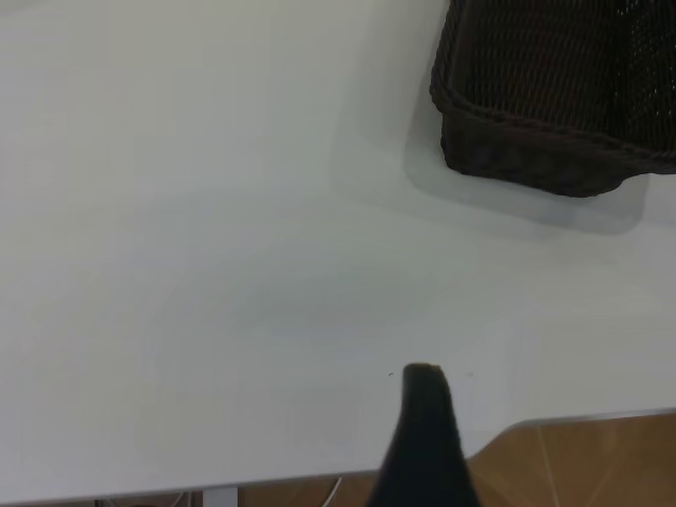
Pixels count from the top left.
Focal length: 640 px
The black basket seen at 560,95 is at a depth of 58.1 centimeters.
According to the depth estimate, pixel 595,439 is 130.4 centimeters from the camera.
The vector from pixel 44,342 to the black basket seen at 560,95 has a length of 47.3 centimeters.
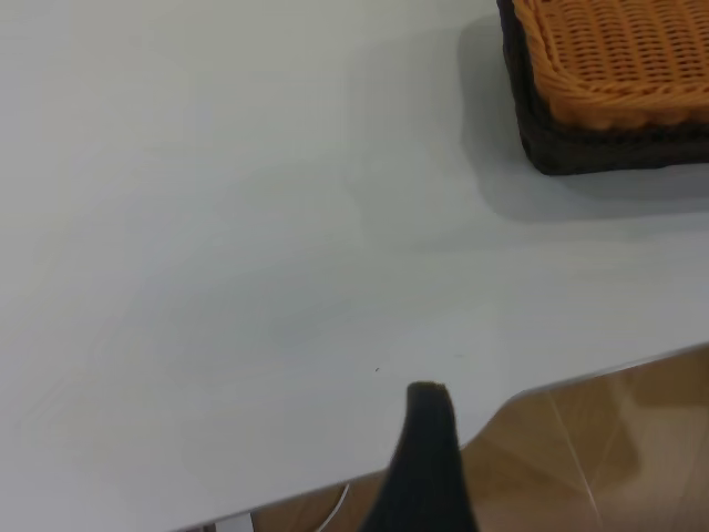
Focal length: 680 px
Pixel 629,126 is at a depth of 42.9 centimeters.
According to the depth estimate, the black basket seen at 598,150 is 45.1 centimeters from the camera.
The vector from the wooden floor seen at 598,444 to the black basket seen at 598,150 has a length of 94.5 centimeters.
